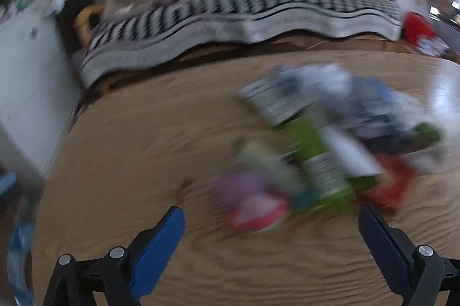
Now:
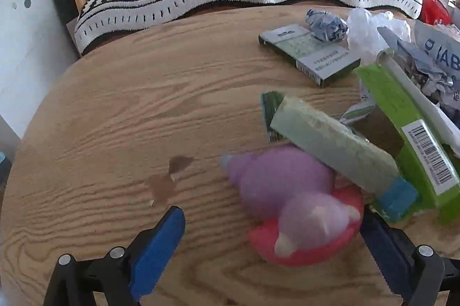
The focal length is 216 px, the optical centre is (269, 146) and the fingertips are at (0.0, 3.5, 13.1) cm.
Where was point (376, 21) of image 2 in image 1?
[321, 75]
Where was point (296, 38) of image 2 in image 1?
[264, 92]
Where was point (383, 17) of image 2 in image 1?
[328, 70]
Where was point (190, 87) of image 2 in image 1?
[191, 132]
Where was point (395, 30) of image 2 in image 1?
[333, 82]
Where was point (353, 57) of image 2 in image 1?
[303, 104]
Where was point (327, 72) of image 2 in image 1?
[282, 117]
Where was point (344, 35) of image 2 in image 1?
[297, 88]
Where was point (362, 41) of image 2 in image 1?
[309, 91]
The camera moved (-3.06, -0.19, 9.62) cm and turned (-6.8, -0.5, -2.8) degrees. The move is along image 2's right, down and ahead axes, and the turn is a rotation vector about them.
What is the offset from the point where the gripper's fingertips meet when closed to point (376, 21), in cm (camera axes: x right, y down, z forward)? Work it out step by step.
Match in image 1: (321, 75)
Lens distortion: too large to triangulate
Estimated depth ≈ 17.5 cm
Right of the camera ≈ 11.1 cm
Down from the camera ≈ -12.8 cm
Offset = (right, down, depth) - fingertips = (11.1, -12.8, 17.5) - (0.0, 3.5, 13.1) = (11.1, -16.3, 4.4) cm
Is that point where the fingertips would close? no
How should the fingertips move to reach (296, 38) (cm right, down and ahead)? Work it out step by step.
Match in image 1: (264, 92)
Lens distortion: too large to triangulate
Estimated depth ≈ 21.6 cm
Right of the camera ≈ 3.0 cm
Down from the camera ≈ -11.8 cm
Offset = (right, down, depth) - fingertips = (3.0, -11.8, 21.6) - (0.0, 3.5, 13.1) = (3.0, -15.3, 8.5) cm
Is that point where the fingertips would close? no
